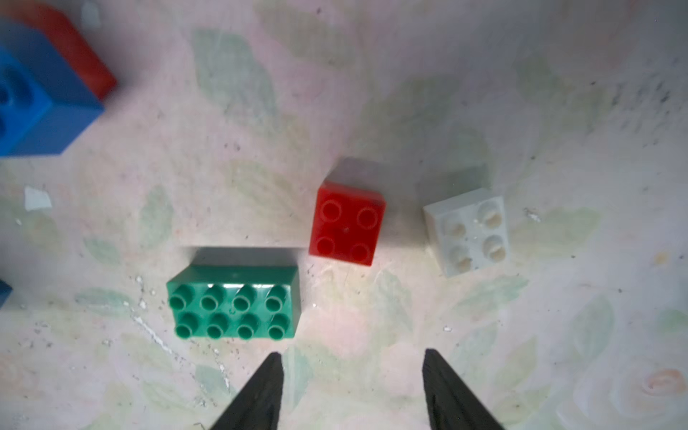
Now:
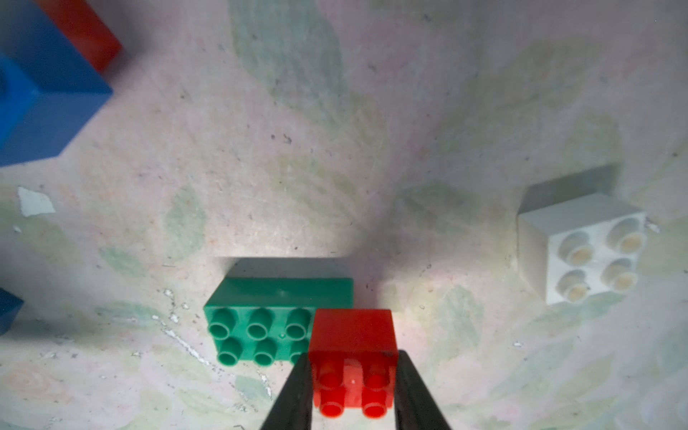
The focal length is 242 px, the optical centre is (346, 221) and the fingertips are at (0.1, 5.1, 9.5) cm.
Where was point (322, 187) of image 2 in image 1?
[265, 185]
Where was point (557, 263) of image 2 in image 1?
[444, 239]
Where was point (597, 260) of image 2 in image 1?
[475, 237]
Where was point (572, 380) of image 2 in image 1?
[505, 368]
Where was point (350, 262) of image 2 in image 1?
[292, 250]
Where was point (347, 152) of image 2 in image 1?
[282, 157]
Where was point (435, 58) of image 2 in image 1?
[340, 89]
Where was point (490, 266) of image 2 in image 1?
[409, 253]
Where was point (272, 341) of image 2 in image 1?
[224, 317]
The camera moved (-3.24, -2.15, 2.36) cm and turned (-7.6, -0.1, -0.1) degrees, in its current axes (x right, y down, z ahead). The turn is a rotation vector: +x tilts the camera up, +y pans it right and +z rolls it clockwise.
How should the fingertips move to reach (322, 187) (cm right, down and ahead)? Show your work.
In image 1: (265, 185)
Lens distortion: small
With the camera's turn undone = (265, 185) rotated by (7.6, 0.1, 0.1) degrees = (263, 151)
Parallax in x = 263 - 322 = -59 px
Pixels from centre = 263 - 346 = -83 px
Depth = (focal length * move right - pixels from centre * move ahead) / parallax = (242 * (-3.24) - (-83) * 2.36) / (-59) = (-784.08 - (-195.88)) / (-59) = -588.2 / (-59) = 10.0 cm
Right of the camera = (x - centre x) * depth / focal length = (322 - 346) * 10.0 / 242 = -1.0 cm
Down from the camera = (y - centre y) * depth / focal length = (187 - 221) * 10.0 / 242 = -1.4 cm
Offset = (right, down, depth) - fingertips = (-1.0, -1.4, 10.0) - (0.1, 5.1, 9.5) = (-1.1, -6.5, 0.5) cm
Would the fingertips close on that exact spot? no
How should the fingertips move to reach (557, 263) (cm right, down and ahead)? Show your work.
In image 1: (444, 239)
Lens distortion: small
With the camera's turn undone = (444, 239) rotated by (7.6, 0.1, 0.1) degrees = (444, 207)
Parallax in x = 444 - 557 = -113 px
Pixels from centre = 444 - 346 = 98 px
Depth = (focal length * move right - pixels from centre * move ahead) / parallax = (242 * (-3.24) - 98 * 2.36) / (-113) = (-784.08 - 231.28) / (-113) = -1015.36 / (-113) = 9.0 cm
Right of the camera = (x - centre x) * depth / focal length = (557 - 346) * 9.0 / 242 = 7.8 cm
Down from the camera = (y - centre y) * depth / focal length = (263 - 221) * 9.0 / 242 = 1.6 cm
Offset = (right, down, depth) - fingertips = (7.8, 1.6, 9.0) - (0.1, 5.1, 9.5) = (7.7, -3.5, -0.5) cm
Would the fingertips close on that exact spot? no
